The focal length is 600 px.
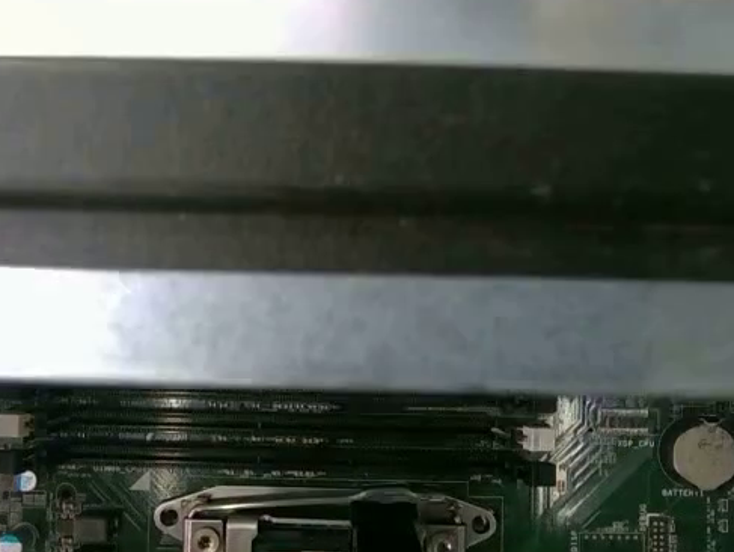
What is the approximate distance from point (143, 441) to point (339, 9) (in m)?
0.161

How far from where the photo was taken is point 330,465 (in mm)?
177

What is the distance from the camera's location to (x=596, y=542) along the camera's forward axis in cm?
18.0

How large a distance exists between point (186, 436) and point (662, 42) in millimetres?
212

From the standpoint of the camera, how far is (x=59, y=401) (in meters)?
0.172

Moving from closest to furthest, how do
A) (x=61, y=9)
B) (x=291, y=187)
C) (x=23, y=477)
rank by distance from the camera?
(x=291, y=187)
(x=23, y=477)
(x=61, y=9)

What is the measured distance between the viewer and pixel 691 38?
220 mm

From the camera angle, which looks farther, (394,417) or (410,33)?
(410,33)

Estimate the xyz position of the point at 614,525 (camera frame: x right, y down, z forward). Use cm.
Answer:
(7.5, 7.6, 18.1)

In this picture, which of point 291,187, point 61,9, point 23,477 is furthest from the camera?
point 61,9

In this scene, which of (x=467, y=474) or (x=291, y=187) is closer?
(x=291, y=187)

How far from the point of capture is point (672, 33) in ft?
0.722

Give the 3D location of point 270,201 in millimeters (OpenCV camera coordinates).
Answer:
(-5, -4, 34)

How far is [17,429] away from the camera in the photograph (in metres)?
0.158

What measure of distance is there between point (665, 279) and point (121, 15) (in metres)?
0.227

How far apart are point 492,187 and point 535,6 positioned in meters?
0.214

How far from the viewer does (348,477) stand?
0.582ft

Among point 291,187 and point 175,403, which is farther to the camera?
point 175,403

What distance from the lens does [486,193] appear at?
0.112 ft

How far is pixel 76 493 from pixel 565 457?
0.489 feet

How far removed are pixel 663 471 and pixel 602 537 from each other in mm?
28

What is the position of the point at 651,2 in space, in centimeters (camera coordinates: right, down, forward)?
(10.2, -9.8, 22.1)

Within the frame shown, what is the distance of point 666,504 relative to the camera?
0.598 ft
